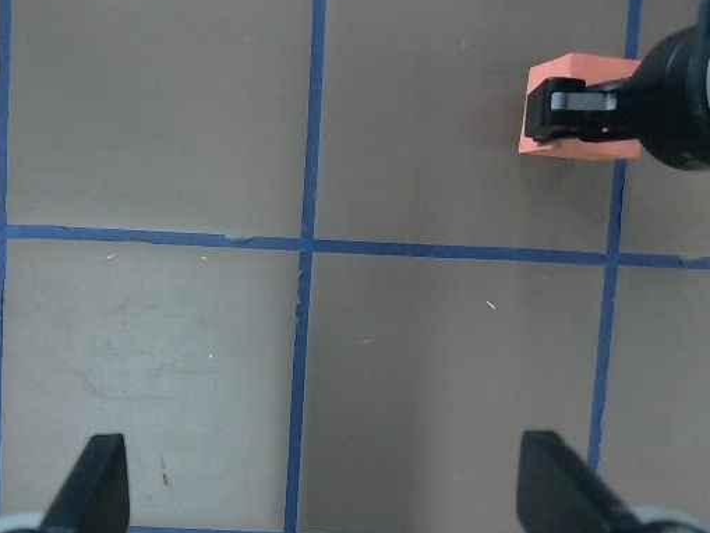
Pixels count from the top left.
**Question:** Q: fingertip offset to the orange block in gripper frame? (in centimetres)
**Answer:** 19.3 to the right, 12.9 up, 32.8 forward

